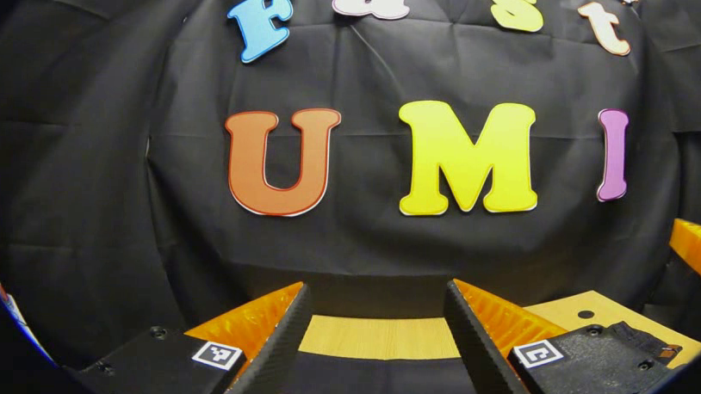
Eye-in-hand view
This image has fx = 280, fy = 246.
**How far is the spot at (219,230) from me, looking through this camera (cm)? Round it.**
62 cm

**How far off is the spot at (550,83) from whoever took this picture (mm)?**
490 mm

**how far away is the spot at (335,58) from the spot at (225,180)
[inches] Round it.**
16 in

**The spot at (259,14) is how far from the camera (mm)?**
573 mm

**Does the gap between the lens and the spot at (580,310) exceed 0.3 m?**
Yes

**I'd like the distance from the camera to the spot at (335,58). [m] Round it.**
0.56 m

